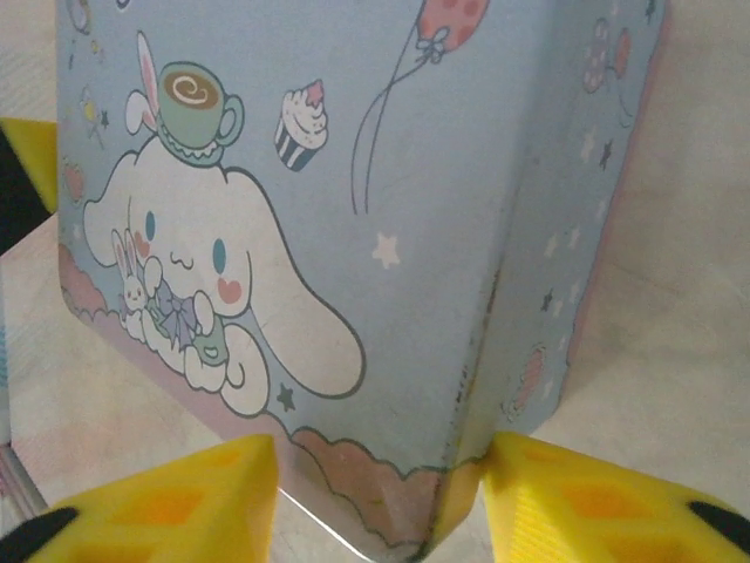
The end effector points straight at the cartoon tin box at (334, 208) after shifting 1 centimetre to the left and 5 centimetres up.
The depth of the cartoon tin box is 8 centimetres.
